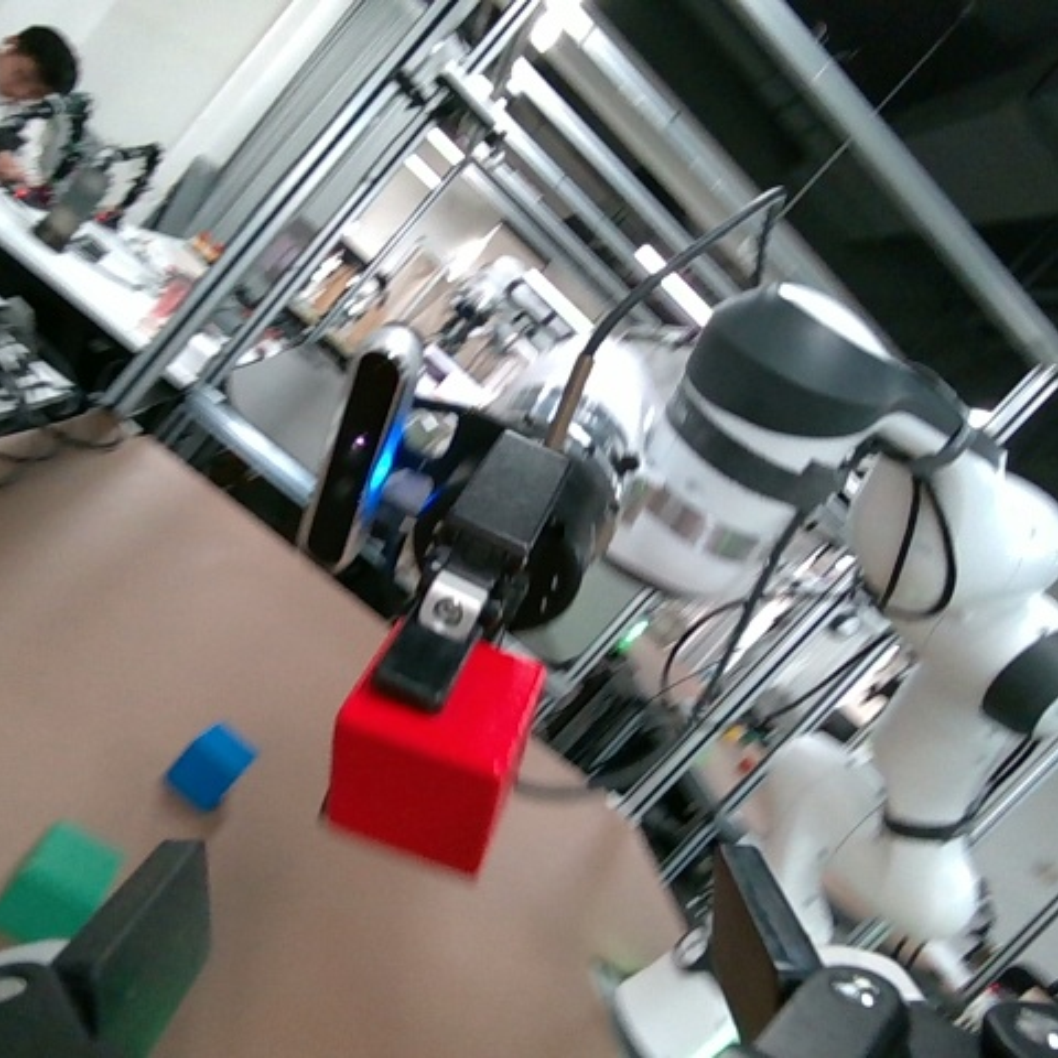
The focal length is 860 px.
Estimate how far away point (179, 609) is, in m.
1.03
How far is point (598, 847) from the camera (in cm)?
141.6
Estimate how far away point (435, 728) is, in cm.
31.6
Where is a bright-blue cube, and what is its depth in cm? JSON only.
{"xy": [219, 754], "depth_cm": 75.3}
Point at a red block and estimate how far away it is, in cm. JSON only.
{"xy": [419, 781], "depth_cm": 31.7}
